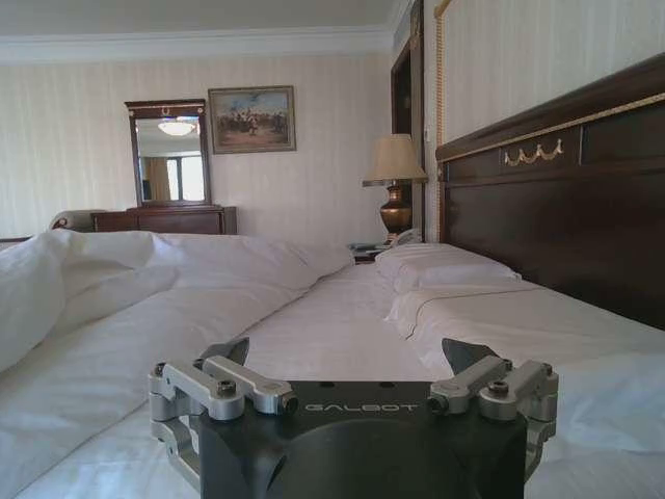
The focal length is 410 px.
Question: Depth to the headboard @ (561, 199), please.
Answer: 113.3 cm, roughly.

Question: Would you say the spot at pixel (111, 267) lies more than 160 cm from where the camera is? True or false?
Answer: False.

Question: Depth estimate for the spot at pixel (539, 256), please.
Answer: 126.5 cm.

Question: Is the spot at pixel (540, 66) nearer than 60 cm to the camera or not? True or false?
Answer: False.

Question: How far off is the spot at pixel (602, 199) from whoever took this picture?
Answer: Its depth is about 96.9 cm.

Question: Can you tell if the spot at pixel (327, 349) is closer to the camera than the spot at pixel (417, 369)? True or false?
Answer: False.

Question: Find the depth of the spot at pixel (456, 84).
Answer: 204.2 cm, roughly.

